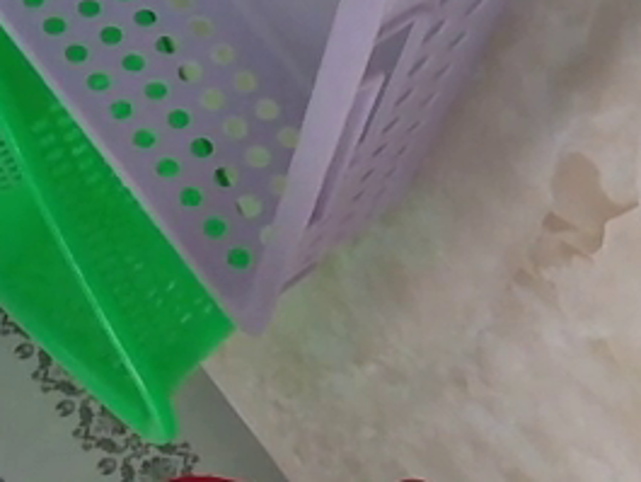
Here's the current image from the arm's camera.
Q: Identify whichever of the surface at x=562, y=267 and the surface at x=66, y=393 lies farther from the camera.
A: The surface at x=66, y=393.
Q: i need the depth for the surface at x=97, y=115
A: 36.6 centimetres.
Q: How far are the surface at x=192, y=316 and the surface at x=441, y=207 from each other?
A: 19.0 centimetres.
Q: So how far away from us is the surface at x=441, y=207 in this picture?
A: 35.5 centimetres.
Q: How far from the camera would you say the surface at x=204, y=306 is?
A: 50.8 centimetres.
